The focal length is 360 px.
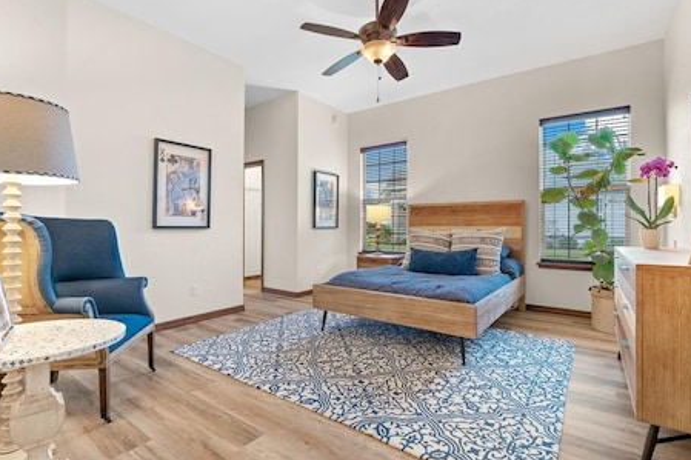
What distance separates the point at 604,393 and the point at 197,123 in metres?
4.14

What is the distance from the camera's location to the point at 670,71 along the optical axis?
311 cm

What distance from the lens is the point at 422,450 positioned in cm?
169

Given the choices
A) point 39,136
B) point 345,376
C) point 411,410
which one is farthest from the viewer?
point 345,376

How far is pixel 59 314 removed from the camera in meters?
2.02

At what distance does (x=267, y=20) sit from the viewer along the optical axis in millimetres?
3184

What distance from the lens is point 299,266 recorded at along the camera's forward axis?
510 cm

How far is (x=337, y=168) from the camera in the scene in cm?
574

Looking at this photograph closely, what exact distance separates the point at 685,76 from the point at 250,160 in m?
5.08

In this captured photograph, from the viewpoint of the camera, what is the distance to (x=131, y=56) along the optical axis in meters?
3.23

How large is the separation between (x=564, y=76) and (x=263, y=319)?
4.35 m

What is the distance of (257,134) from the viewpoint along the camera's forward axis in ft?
18.1

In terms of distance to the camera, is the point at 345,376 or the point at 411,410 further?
the point at 345,376

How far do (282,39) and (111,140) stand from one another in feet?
6.00

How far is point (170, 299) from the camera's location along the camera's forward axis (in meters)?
3.60

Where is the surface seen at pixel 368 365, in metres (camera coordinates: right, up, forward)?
(0.17, -1.00, 2.66)

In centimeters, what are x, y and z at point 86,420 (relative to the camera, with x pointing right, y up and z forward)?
(-139, -103, 199)

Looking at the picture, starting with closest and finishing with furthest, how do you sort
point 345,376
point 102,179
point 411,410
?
point 411,410 < point 345,376 < point 102,179

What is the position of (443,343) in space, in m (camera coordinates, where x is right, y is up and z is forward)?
(0.86, -0.98, 3.09)

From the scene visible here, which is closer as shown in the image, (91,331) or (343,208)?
(91,331)

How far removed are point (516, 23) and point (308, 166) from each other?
307 centimetres

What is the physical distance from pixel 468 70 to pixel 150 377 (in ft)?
14.3

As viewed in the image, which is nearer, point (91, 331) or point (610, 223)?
point (91, 331)
